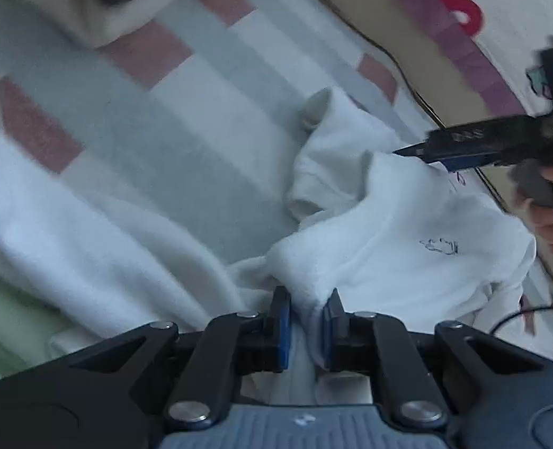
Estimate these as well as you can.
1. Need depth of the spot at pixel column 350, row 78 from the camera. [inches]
16.9
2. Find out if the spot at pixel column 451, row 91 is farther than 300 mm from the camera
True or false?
True
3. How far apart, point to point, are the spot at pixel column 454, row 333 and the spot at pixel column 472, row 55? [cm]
52.3
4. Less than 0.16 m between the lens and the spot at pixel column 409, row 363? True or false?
True
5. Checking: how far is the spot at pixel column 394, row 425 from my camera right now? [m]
0.059
